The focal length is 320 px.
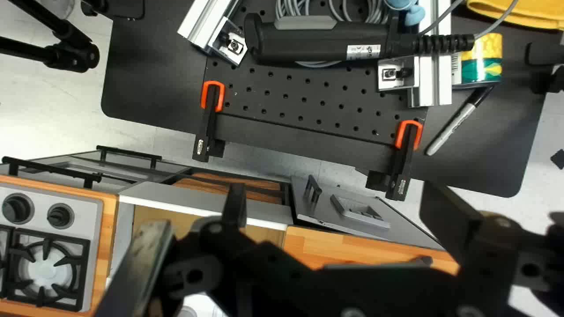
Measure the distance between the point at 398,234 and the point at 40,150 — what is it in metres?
1.280

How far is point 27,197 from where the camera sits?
59.3cm

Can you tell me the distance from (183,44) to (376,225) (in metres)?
0.542

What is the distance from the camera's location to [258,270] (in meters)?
0.086

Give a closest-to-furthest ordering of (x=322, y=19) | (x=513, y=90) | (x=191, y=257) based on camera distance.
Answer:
(x=191, y=257)
(x=322, y=19)
(x=513, y=90)

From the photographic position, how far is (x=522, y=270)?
0.114 metres

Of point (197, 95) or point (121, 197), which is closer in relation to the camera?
point (197, 95)

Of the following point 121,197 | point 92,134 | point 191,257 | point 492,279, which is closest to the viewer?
point 492,279

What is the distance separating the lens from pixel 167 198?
646 mm

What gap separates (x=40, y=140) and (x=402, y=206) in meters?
1.397

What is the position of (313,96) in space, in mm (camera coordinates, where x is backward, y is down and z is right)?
(-545, -106, 54)

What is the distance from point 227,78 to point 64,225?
1.334ft

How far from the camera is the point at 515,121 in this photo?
1.786 feet

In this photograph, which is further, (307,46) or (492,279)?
(307,46)

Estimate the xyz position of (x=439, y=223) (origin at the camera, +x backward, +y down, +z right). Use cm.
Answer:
(-14.3, 2.9, 7.0)

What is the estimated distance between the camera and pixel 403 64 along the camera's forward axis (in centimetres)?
52.0

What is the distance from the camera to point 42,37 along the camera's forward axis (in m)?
1.160

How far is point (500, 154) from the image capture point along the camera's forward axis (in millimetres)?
551

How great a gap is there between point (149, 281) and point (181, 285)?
1.03 inches

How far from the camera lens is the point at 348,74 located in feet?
1.771

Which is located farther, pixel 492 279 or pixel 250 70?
pixel 250 70

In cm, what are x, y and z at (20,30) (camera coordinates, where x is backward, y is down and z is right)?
(-116.2, -46.4, -93.7)

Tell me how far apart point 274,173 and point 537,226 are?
1.074 m
